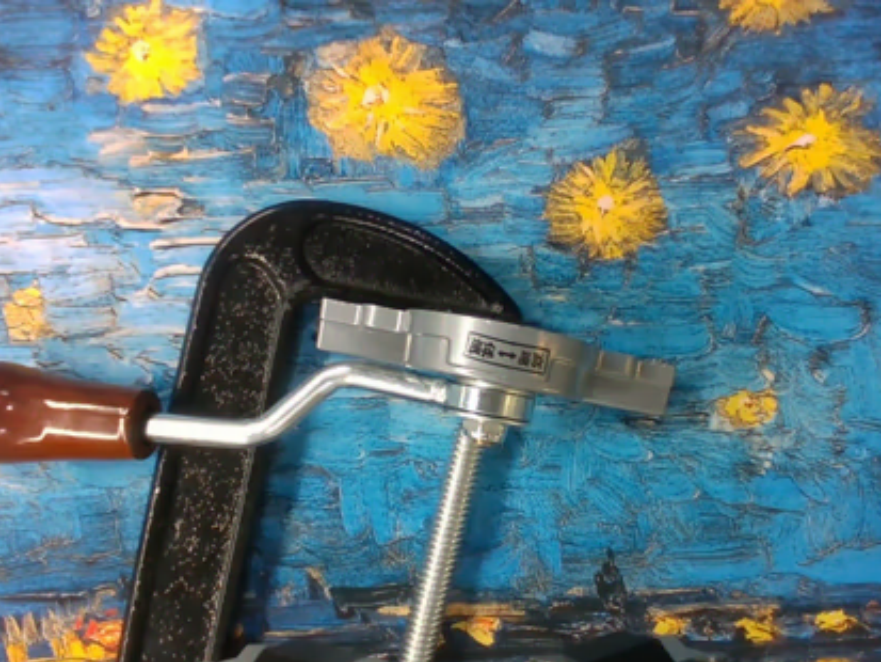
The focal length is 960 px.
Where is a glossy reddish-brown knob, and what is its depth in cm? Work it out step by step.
Position in the image: (30, 415)
Endpoints: (54, 376), (54, 460)
Apparent span = 460 - 376 = 84 px
True span ≈ 3.3 cm
Depth = focal length * true span / apparent span = 960 * 3.3 / 84 = 37.7 cm
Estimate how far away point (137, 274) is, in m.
0.419
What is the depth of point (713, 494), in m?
0.422
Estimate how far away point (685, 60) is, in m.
0.422
